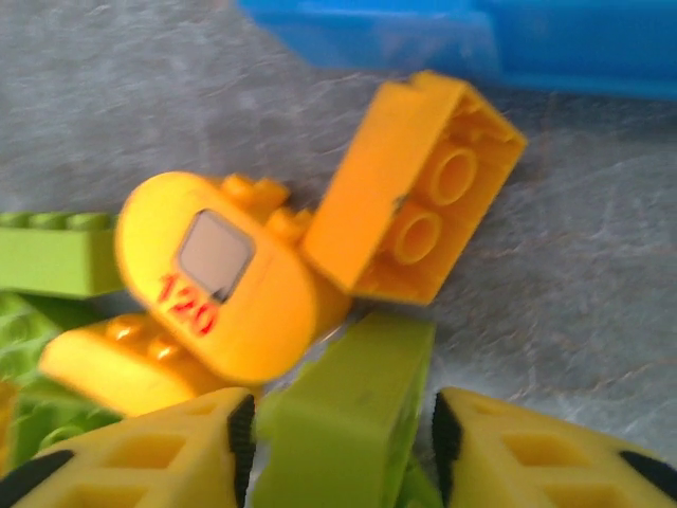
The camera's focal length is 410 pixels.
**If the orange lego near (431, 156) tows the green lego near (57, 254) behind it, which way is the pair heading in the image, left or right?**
right

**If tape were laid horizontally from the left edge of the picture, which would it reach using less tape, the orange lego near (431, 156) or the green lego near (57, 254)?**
the green lego

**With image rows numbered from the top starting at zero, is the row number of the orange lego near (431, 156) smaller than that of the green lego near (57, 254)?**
yes

